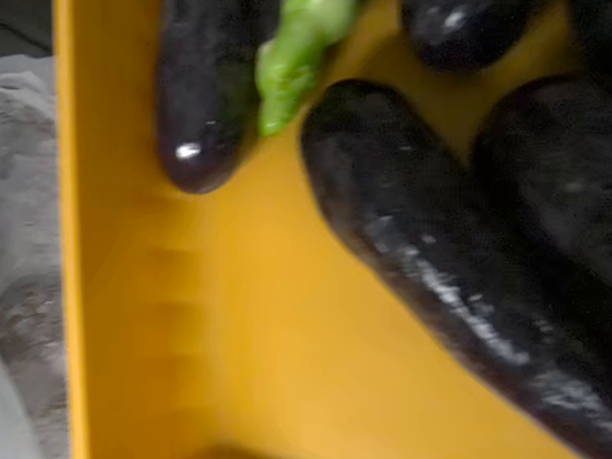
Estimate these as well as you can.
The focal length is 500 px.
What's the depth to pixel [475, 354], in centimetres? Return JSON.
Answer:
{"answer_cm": 17.0}
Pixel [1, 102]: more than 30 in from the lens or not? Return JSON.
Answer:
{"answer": false}
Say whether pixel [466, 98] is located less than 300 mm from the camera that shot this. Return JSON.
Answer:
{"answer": true}
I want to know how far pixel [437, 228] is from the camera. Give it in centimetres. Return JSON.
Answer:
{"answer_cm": 17.2}
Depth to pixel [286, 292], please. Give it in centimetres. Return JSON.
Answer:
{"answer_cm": 22.0}
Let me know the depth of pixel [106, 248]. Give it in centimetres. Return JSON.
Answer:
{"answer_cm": 17.7}
